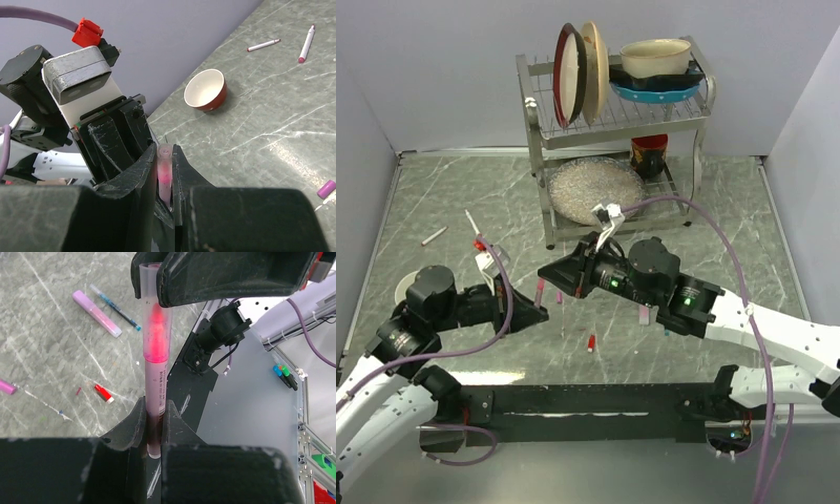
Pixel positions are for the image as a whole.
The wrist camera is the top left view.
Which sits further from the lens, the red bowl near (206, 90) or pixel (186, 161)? red bowl near (206, 90)
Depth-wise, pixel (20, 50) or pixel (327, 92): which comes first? pixel (327, 92)
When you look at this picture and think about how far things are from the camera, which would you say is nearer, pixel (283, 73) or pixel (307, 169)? pixel (307, 169)
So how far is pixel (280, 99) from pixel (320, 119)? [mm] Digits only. 93
